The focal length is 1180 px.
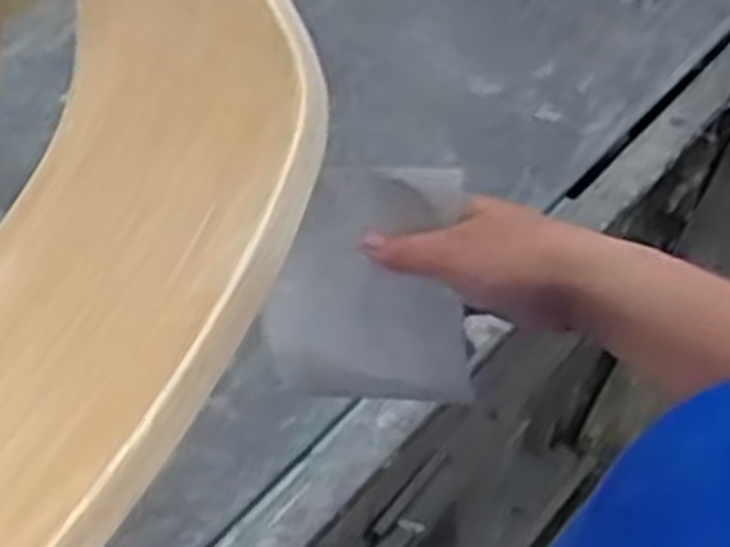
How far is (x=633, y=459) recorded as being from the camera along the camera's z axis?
360 millimetres

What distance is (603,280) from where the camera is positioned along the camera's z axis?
54.6cm

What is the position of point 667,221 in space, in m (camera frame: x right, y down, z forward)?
(0.344, -0.059, 1.370)

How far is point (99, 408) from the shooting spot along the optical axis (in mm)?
259

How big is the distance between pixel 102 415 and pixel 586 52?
3.652 ft

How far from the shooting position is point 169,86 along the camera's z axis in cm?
34.9

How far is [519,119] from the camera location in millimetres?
1236

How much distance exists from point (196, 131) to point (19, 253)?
0.077 meters

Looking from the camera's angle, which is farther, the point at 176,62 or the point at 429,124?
the point at 429,124

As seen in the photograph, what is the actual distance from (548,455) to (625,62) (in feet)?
1.677

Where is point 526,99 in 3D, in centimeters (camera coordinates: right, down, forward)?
(16.8, -18.2, 125.0)

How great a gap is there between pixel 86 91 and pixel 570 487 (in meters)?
1.244

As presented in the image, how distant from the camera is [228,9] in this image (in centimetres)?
34.4

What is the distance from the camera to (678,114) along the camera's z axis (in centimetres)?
125.7

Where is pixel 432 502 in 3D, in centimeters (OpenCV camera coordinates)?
(6.7, 22.6, 116.0)

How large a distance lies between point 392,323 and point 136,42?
0.256 metres

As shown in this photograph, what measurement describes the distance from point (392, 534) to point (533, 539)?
1.544 feet

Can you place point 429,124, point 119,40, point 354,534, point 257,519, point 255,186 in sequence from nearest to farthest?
point 255,186 → point 119,40 → point 257,519 → point 354,534 → point 429,124

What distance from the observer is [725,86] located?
1299 mm

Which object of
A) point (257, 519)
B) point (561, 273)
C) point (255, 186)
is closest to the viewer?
point (255, 186)

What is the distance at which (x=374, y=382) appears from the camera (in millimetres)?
627

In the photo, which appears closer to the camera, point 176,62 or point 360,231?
point 176,62

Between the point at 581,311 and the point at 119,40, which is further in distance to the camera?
the point at 581,311
